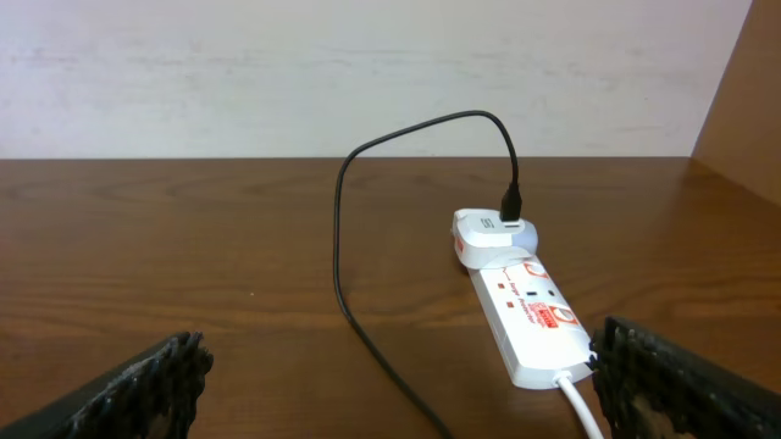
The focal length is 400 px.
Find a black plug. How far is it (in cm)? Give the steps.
Pixel: (510, 200)
Edges: (511, 183), (511, 221)
Size in pixels = 221 - 183 = 38 px
Real size ≈ 3.4 cm
Distance = focal length × real size / size in pixels = 400 × 3.4 / 38 = 35.8 cm
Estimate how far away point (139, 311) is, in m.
0.327
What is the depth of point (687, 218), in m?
0.479
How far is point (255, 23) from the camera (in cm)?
50.7
